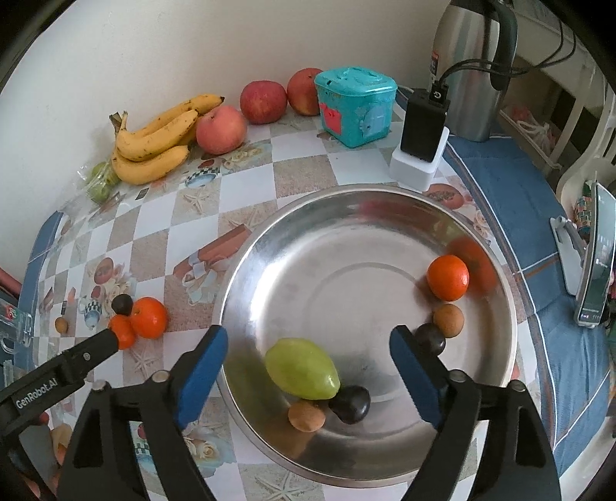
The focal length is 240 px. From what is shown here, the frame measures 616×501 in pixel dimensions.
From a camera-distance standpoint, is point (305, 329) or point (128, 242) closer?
point (305, 329)

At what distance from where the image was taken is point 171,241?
238mm

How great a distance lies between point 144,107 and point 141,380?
1.494 feet

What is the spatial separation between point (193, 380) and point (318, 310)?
0.423 ft

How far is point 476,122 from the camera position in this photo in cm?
24.2

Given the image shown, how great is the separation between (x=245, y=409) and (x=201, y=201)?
228mm

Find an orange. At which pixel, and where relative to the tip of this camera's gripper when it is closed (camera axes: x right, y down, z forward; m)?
(449,278), offset (0.105, -0.027, 0.025)

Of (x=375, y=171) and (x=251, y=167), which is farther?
(x=251, y=167)

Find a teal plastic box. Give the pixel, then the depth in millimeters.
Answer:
[356,106], 210 millimeters

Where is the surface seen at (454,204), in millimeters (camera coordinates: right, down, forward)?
(161, -66, 215)

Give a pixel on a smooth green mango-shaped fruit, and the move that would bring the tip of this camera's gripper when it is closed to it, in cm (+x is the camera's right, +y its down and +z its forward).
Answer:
(304, 368), offset (-0.2, 2.8, 0.9)

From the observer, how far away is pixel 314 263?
20.5 cm

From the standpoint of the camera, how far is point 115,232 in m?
0.265

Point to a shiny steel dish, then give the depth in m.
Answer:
(270, 247), 0.194 m

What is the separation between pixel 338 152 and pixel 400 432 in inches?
11.69

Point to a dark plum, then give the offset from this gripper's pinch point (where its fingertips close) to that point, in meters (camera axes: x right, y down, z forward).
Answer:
[350, 403], offset (0.028, 0.055, 0.007)

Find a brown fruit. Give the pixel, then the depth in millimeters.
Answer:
[306,416], 135 millimeters

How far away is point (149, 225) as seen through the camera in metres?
0.255

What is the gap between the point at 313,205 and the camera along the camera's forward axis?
0.645ft

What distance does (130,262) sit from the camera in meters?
0.238

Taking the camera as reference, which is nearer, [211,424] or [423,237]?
[211,424]

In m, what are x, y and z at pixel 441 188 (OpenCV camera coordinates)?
(0.152, -0.086, 0.227)

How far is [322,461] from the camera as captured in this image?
0.389ft
